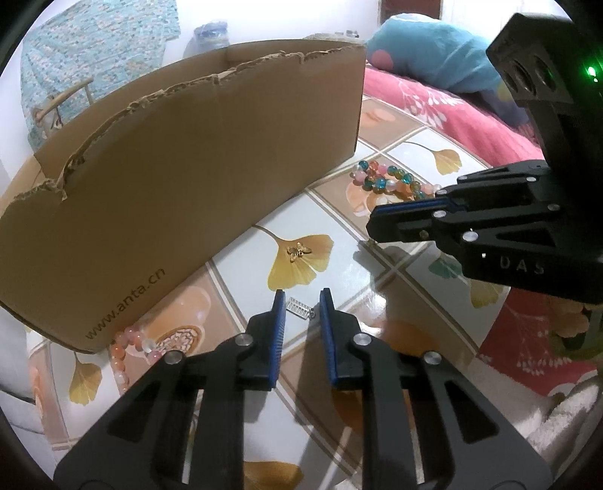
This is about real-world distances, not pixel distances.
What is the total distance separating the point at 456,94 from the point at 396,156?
1.061 ft

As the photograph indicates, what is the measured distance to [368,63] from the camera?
1.389ft

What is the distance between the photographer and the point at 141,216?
0.089 metres

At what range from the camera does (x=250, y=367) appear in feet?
0.227

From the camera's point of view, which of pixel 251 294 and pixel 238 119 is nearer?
pixel 238 119

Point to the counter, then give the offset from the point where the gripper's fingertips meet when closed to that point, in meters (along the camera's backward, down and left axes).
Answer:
[241,287], offset (-0.005, -0.006, 0.037)

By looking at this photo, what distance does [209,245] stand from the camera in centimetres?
14.0

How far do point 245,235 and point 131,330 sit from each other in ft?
0.352

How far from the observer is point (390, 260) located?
14.4 centimetres

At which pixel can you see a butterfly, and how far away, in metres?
(299, 251), 0.150 metres

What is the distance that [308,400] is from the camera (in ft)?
0.310

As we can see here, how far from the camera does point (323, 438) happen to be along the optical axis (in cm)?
8.1

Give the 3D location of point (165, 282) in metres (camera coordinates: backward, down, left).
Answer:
(-0.125, 0.027, 0.087)

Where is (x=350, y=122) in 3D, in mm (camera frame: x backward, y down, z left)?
(-179, -101, -40)

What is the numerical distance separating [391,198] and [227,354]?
0.164 metres

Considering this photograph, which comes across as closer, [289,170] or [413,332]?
[413,332]

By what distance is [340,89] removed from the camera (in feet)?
0.473

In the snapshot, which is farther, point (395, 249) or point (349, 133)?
point (349, 133)

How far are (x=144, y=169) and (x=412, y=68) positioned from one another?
526 mm
